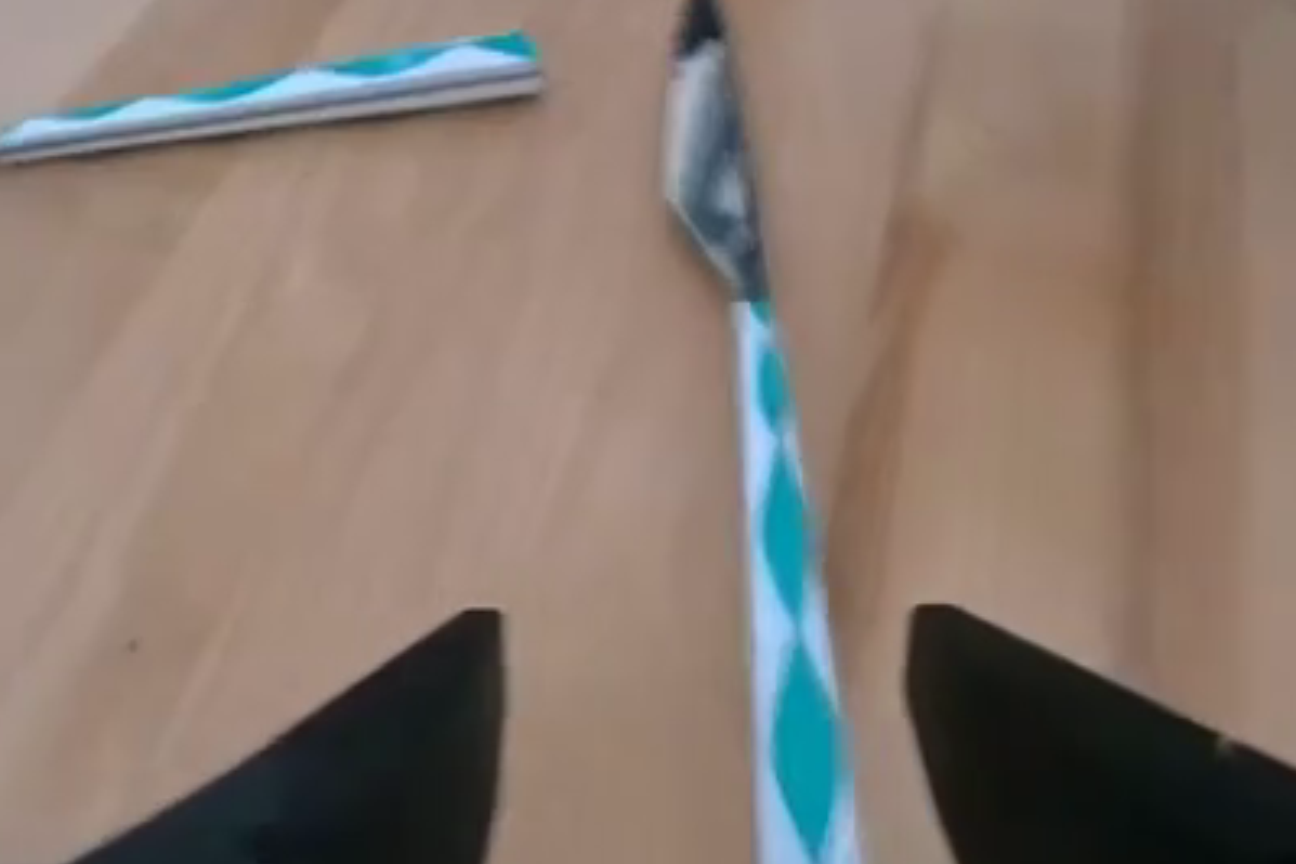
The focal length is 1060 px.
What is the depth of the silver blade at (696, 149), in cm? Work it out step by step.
True size ~ 1.7 cm
Opposite edges: (667, 154), (744, 142)
Size in pixels = sqrt((744 - 667)**2 + (154 - 142)**2) = 78 px
Distance = focal length * true size / size in pixels = 1060 * 1.7 / 78 = 23.1 cm
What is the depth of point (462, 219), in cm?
22.0
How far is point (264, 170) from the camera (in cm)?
22.8
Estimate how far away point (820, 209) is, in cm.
22.0
